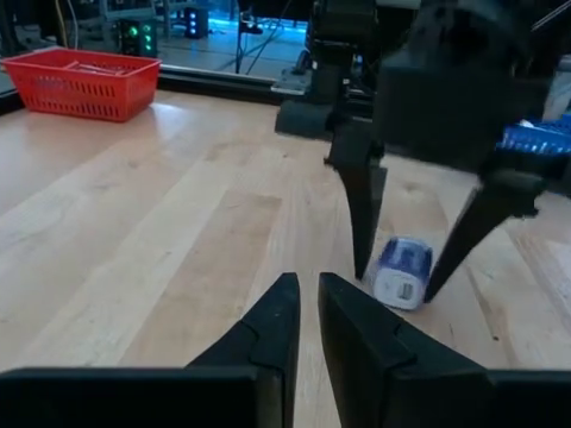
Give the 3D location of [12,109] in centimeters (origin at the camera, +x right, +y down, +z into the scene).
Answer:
(-32.9, -12.6, 44.9)

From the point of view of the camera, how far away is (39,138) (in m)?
0.39

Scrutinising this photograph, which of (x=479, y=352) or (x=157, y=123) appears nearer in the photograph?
(x=479, y=352)

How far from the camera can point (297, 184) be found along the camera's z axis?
14.15 inches

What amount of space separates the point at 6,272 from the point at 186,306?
111mm

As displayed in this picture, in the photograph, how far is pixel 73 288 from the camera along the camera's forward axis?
0.21 metres

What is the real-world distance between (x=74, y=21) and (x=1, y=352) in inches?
167.11

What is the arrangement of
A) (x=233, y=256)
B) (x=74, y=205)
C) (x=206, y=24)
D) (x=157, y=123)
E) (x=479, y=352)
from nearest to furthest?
(x=479, y=352)
(x=233, y=256)
(x=74, y=205)
(x=157, y=123)
(x=206, y=24)

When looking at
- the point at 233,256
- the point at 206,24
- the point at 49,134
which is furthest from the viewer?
the point at 206,24

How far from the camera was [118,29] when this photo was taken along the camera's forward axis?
148.98 inches

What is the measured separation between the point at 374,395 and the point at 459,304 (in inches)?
7.87

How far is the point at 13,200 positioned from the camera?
286 mm

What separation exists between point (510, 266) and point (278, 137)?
0.28 meters

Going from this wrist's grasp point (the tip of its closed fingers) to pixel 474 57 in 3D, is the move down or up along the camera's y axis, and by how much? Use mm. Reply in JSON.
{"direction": "up", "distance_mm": 81}

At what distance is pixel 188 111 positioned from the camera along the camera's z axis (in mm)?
512

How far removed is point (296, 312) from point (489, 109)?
11.5 centimetres

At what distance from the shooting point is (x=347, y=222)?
0.31m

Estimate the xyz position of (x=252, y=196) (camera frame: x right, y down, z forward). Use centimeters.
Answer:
(-2.8, -1.5, 33.0)

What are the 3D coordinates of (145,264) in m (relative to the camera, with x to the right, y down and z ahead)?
(-0.089, 0.032, 0.240)

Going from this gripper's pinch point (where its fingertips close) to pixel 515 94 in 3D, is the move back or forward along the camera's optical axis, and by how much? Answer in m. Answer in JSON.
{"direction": "forward", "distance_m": 0.033}

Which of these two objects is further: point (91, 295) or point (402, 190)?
point (402, 190)

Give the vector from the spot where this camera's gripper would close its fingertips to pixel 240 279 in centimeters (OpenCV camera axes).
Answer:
(-3.4, 2.0, 12.8)

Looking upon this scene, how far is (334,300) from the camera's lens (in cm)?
8.7

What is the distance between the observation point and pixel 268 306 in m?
0.08

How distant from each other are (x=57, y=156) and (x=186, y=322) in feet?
0.83

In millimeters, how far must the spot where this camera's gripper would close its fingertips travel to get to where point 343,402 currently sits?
34

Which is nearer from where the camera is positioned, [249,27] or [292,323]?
[292,323]
